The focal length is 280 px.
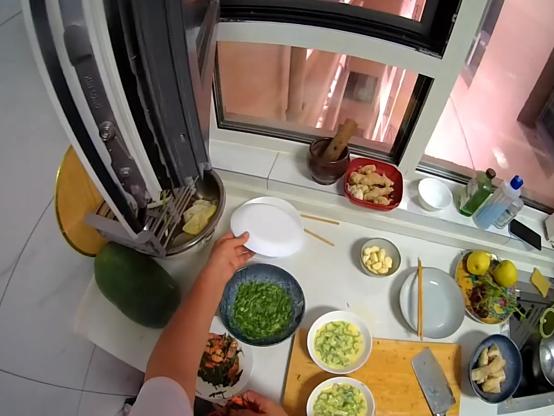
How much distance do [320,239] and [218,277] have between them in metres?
0.353

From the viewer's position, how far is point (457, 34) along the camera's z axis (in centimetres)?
41.7

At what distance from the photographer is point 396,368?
1.766 feet

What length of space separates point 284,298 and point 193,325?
26.8cm

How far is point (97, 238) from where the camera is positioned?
0.594 meters

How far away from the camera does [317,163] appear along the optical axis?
759 millimetres

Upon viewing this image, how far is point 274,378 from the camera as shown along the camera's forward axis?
55.0 cm

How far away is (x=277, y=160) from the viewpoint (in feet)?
2.806

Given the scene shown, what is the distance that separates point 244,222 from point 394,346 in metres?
0.480

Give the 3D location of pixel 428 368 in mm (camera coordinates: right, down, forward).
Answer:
(365, 404, 532)

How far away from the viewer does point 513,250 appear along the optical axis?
66.9 cm

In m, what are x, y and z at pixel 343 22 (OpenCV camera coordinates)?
(0.134, -0.425, 0.519)

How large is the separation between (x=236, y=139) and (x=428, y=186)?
623 millimetres

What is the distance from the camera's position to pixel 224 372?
0.555m

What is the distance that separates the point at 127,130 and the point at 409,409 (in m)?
0.728

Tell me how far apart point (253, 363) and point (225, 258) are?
246mm

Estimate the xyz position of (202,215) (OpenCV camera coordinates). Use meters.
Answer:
(-0.198, 0.018, 0.721)

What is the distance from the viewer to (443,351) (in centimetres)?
55.8
